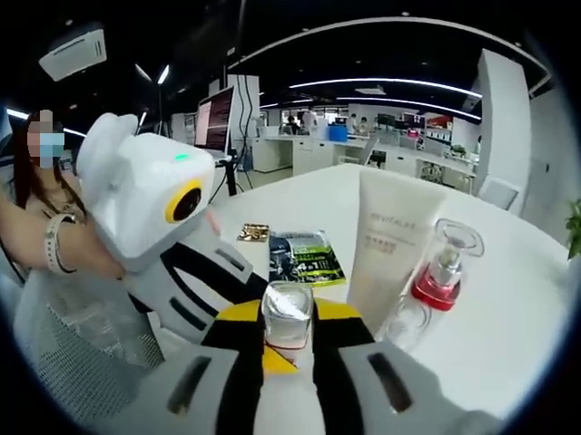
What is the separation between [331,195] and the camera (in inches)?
23.83

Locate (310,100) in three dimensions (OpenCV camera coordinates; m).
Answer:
(0.633, -3.469, 4.892)

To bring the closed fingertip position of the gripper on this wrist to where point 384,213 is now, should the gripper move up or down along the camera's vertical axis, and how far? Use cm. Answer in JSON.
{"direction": "up", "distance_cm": 5.8}

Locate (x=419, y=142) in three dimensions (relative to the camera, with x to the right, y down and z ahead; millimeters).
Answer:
(3017, -1707, 3393)

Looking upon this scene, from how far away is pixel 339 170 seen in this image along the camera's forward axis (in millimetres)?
933

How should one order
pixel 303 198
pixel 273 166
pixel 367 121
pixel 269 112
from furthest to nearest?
pixel 269 112
pixel 367 121
pixel 273 166
pixel 303 198

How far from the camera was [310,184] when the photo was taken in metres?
0.719

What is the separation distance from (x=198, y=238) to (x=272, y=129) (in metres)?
3.937

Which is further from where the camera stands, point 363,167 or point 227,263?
point 363,167

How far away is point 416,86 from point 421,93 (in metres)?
0.489

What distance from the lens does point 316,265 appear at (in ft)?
1.016

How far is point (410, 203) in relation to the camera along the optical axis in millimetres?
102

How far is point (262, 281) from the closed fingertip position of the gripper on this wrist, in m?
0.037

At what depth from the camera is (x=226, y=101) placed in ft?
1.683

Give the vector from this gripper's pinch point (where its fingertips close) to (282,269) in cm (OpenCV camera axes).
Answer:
(-2.1, 3.2, 17.7)

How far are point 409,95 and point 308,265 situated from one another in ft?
19.128

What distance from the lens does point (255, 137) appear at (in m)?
3.664

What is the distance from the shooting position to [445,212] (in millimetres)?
474

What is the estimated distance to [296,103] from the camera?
4.933 m

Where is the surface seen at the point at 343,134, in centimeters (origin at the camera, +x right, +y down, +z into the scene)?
(86.2, -129.3, 271.8)

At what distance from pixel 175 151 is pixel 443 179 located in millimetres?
4433

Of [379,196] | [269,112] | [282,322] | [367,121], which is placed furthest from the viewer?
[269,112]

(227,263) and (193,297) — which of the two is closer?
(193,297)

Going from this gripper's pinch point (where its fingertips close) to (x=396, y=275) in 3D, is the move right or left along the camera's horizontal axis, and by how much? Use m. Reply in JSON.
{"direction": "right", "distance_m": 0.066}

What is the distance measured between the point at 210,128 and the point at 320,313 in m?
0.712

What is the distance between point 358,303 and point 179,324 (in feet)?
0.459

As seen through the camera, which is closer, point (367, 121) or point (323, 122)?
point (323, 122)
